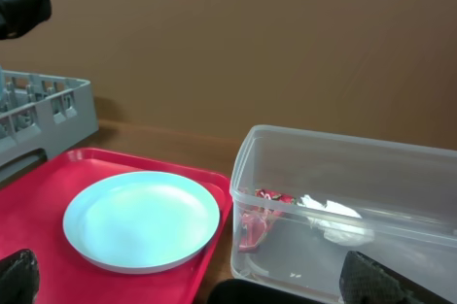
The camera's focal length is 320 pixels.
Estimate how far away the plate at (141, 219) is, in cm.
37.4
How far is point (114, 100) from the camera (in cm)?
69.0
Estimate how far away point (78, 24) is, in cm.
64.4
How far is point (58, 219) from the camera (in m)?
0.391
